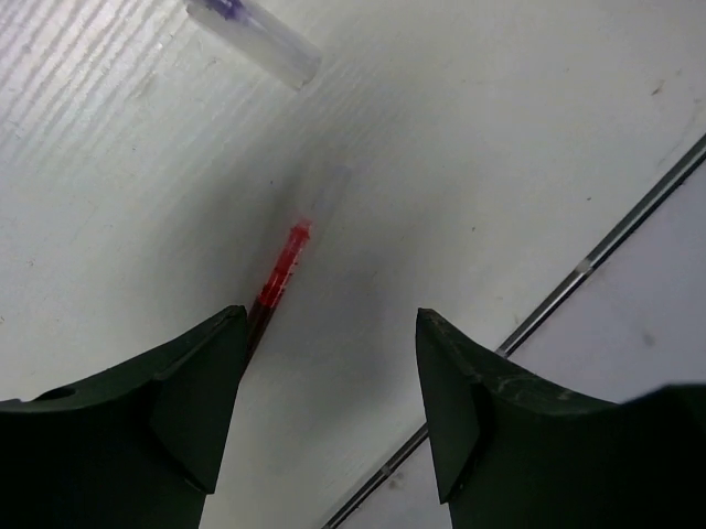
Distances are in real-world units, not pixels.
The Euclidean distance from pixel (104, 433) to pixel (79, 105) measures 122mm.
Comparing how far pixel (274, 105) and pixel (530, 316) are from the camera, the nearer is pixel (274, 105).
Of pixel (79, 105) and pixel (450, 173), the one farther from the camera is pixel (450, 173).
Between pixel (41, 65) and pixel (121, 270), the one that comes first in depth is pixel (41, 65).
